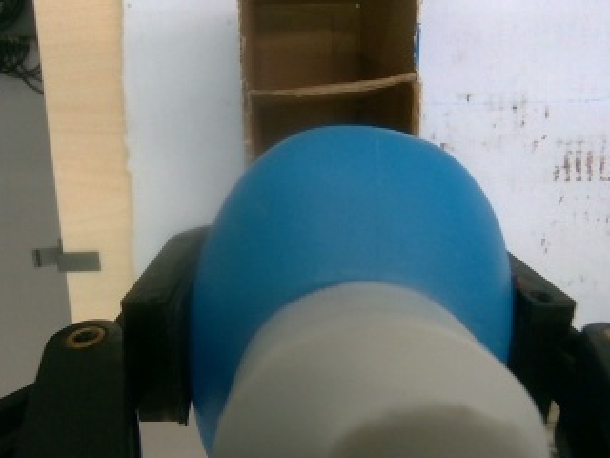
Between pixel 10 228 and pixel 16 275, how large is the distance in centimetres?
11.6

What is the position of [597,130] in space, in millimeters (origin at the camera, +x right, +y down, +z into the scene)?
(284, -95, 413)

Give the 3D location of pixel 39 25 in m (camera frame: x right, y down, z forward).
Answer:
(-0.245, -0.187, 0.365)

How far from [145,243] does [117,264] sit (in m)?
0.040

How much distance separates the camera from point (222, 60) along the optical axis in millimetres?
375

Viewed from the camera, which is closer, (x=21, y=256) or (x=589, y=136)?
(x=589, y=136)

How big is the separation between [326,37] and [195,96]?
0.132 metres

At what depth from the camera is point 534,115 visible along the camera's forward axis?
406 millimetres

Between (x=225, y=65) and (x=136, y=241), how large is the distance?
0.623ft

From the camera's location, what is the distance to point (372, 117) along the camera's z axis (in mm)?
313

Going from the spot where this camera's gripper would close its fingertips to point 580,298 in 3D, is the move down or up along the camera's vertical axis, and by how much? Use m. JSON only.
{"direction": "down", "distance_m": 0.066}

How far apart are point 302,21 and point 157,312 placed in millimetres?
360

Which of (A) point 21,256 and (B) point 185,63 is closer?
(B) point 185,63

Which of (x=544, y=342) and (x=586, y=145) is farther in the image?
(x=586, y=145)

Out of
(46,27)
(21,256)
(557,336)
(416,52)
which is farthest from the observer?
(21,256)

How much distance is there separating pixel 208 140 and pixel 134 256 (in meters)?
0.139

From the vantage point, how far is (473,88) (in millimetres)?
398

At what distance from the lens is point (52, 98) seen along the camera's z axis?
376mm

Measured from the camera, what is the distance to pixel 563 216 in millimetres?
426

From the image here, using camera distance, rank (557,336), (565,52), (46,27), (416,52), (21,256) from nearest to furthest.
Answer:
(557,336), (416,52), (46,27), (565,52), (21,256)

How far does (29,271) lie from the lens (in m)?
0.945

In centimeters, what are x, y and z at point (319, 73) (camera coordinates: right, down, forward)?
(1.3, -14.3, 37.9)

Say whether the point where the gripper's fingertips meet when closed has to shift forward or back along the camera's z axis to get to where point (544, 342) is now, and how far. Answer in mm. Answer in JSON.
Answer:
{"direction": "back", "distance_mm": 36}

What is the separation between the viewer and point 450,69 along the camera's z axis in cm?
39.3

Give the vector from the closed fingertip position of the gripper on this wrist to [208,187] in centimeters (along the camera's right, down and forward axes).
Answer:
(-9.8, -4.6, 28.1)

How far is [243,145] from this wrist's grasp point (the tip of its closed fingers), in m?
0.296

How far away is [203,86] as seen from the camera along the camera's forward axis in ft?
1.242
